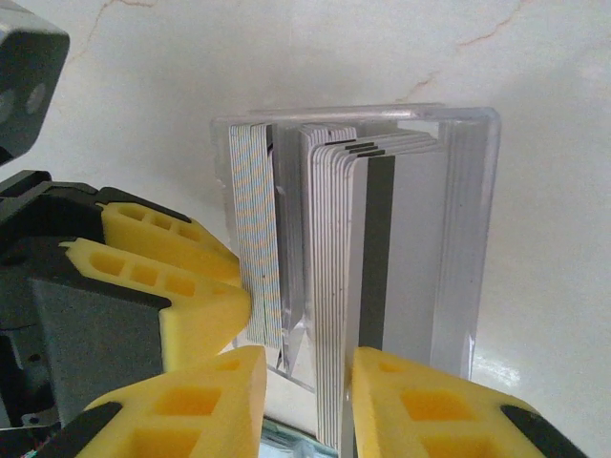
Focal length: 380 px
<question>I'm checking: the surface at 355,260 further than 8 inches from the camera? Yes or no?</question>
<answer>No</answer>
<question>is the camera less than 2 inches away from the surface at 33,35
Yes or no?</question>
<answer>No</answer>
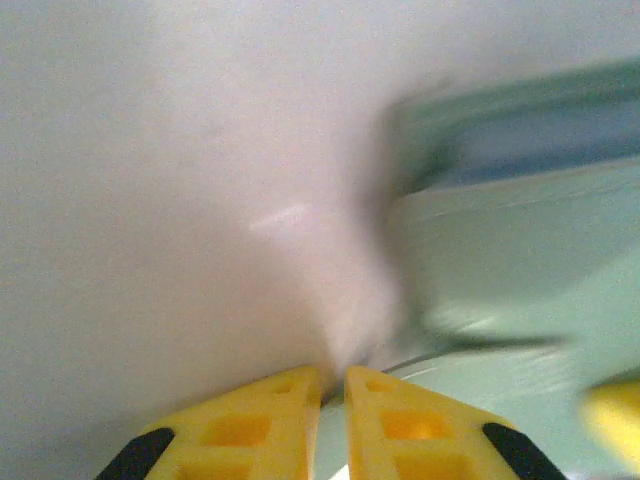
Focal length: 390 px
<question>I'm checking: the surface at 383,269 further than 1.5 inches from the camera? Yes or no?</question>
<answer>Yes</answer>
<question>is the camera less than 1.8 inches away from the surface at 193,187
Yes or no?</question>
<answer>No</answer>
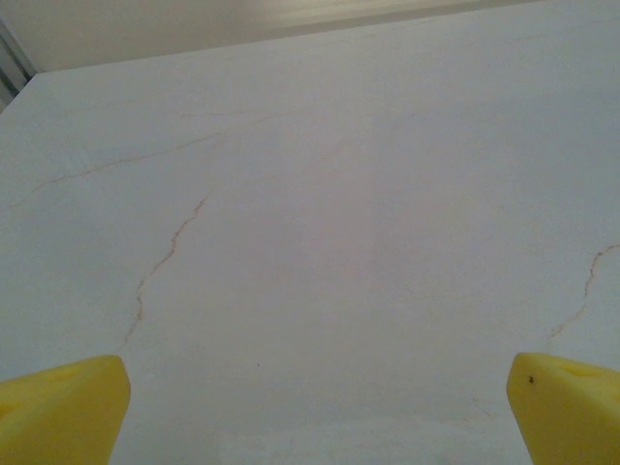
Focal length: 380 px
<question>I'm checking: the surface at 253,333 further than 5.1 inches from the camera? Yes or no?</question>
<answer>Yes</answer>
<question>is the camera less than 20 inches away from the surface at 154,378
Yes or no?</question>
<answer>Yes</answer>
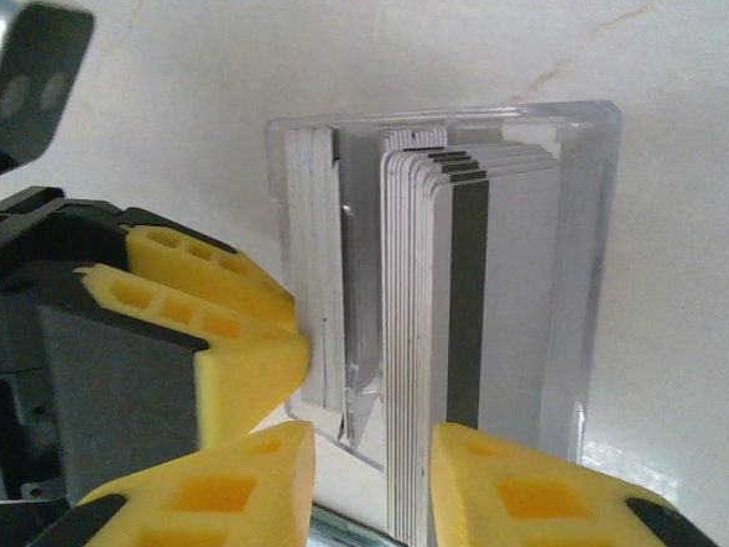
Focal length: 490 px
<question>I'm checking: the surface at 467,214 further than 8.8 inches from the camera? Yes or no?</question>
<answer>No</answer>
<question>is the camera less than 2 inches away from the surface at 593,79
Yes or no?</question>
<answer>No</answer>
